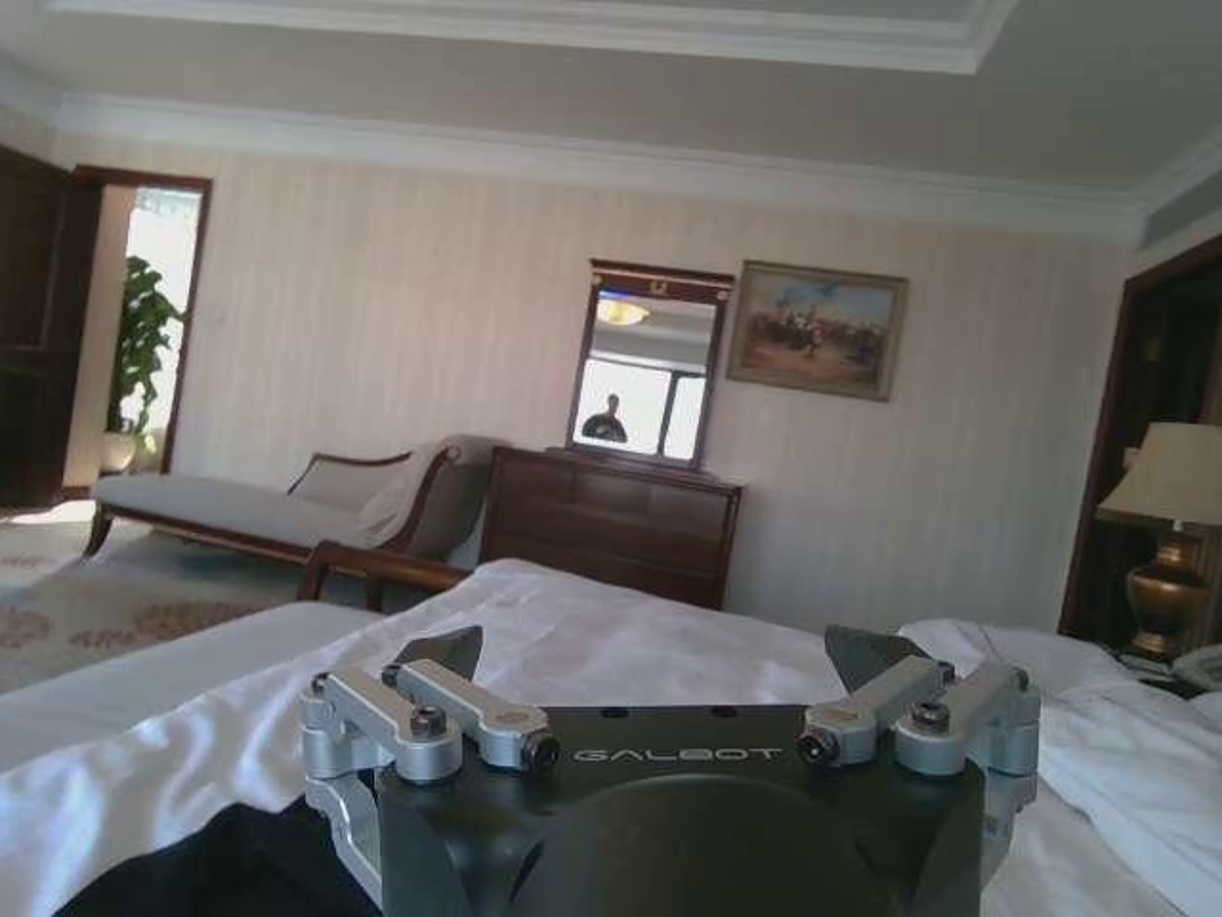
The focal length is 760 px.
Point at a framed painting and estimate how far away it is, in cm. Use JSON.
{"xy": [816, 329], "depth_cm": 371.9}
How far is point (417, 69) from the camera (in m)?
3.366
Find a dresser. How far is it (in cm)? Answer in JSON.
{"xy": [613, 520], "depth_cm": 343.9}
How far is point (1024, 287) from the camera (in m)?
3.549
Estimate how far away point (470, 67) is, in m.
3.263
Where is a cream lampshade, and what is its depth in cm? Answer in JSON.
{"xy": [1173, 482], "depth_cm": 220.3}
